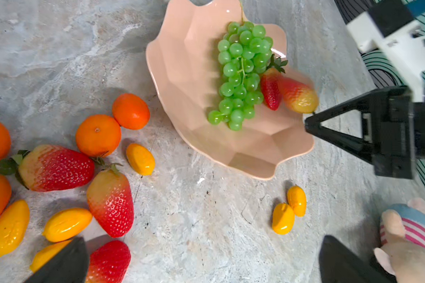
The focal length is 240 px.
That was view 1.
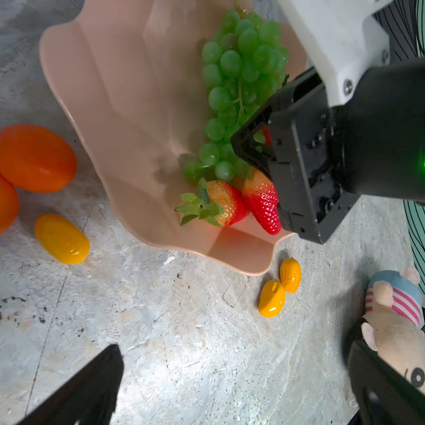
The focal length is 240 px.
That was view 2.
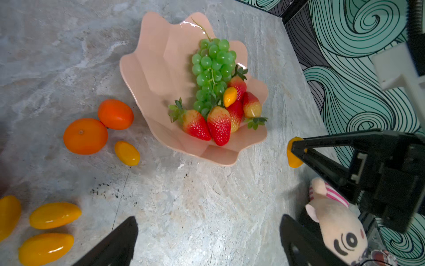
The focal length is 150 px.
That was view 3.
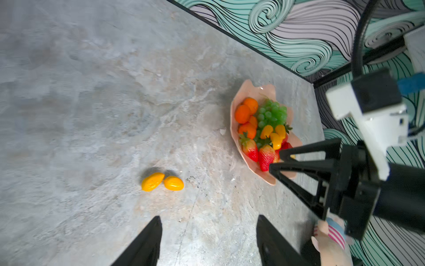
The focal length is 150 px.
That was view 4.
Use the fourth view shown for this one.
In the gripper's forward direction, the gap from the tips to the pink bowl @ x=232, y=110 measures 10 inches.
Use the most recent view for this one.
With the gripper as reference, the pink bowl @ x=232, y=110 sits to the right.
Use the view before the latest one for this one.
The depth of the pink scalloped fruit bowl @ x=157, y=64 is 9 inches.
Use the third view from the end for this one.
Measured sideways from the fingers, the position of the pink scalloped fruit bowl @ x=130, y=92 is 3 inches to the left.
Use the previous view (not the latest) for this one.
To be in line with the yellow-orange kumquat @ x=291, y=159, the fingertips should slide 4 inches to the right.
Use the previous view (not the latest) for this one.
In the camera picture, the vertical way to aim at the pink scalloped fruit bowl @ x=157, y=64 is up.
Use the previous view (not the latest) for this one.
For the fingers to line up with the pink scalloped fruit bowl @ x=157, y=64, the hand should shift 3 inches to the left.
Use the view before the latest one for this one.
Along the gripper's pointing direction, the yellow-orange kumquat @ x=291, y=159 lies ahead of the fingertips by 4 inches.
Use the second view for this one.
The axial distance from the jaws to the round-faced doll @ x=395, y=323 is 6 inches.
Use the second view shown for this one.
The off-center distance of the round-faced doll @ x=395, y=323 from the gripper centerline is 8 inches to the right.
